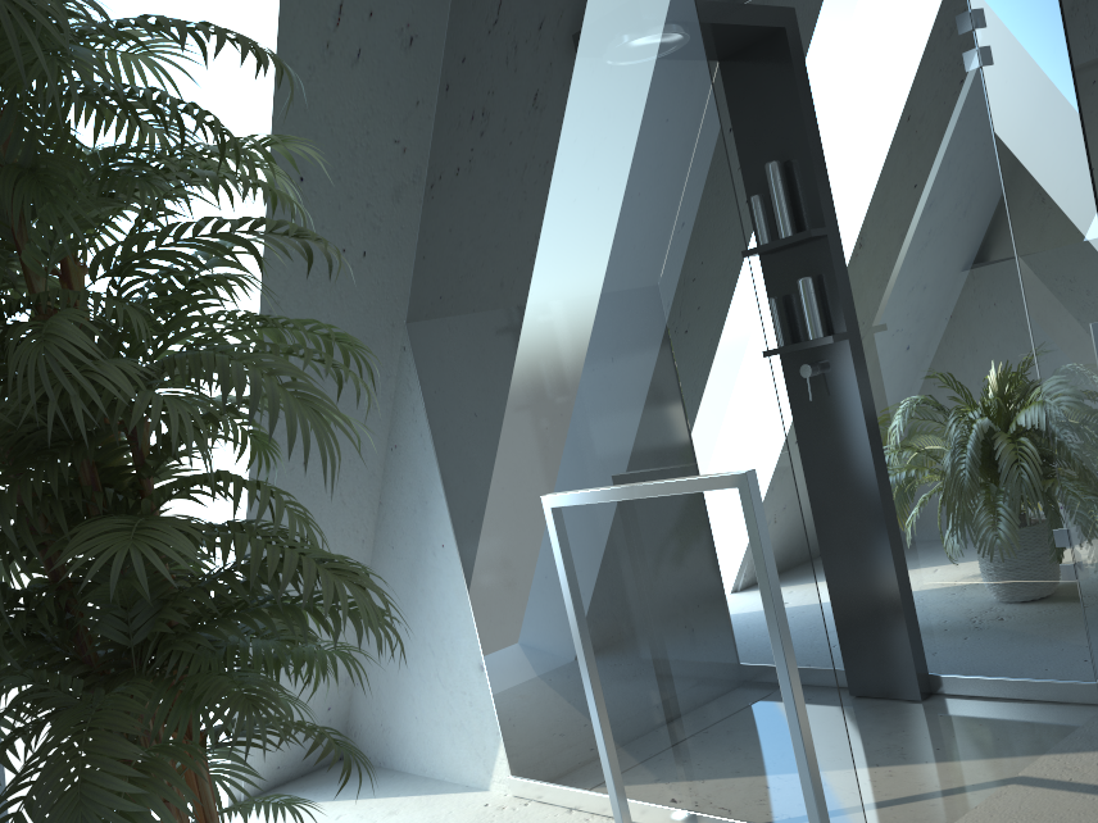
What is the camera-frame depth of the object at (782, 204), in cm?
319.4
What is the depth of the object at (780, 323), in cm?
329.7
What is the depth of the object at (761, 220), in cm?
325.8
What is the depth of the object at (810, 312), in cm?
320.2
